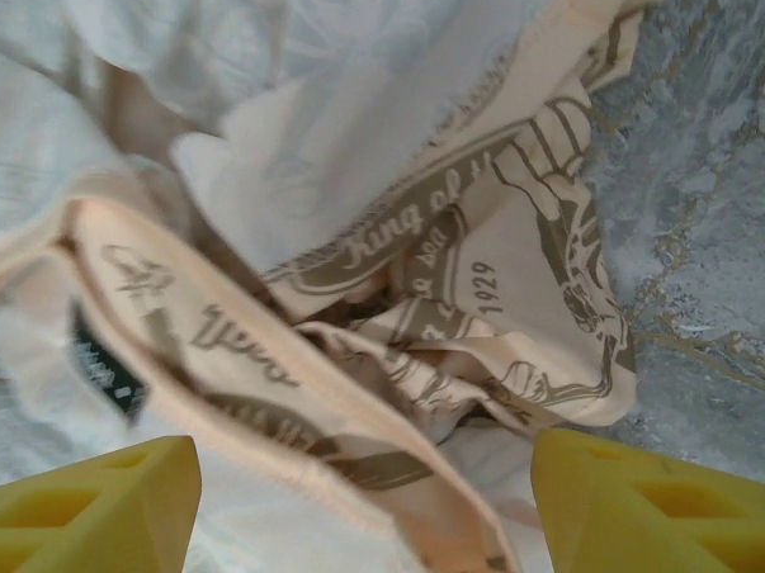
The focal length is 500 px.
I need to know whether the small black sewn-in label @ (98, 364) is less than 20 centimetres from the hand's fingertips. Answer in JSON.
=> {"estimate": true}
